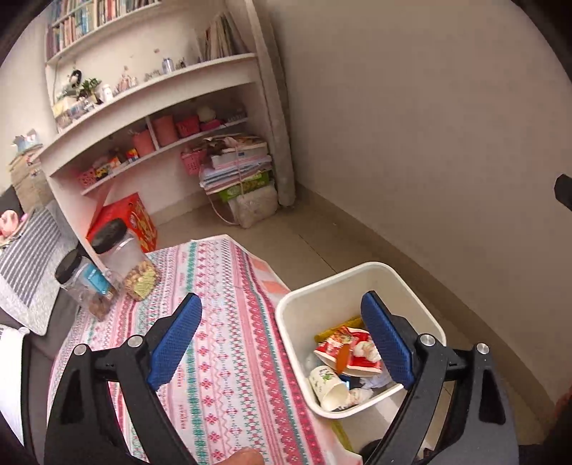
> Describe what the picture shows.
A gripper is over a patterned cloth and a white bin of discarded items, with two jars and cluttered shelves beyond them.
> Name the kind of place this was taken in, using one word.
Room
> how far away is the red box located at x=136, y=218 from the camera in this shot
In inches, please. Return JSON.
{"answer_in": 35.5}
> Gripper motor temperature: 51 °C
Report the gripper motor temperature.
51 °C
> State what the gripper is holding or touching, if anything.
The gripper isn't holding anything.
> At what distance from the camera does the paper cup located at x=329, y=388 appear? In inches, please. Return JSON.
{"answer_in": 12.5}
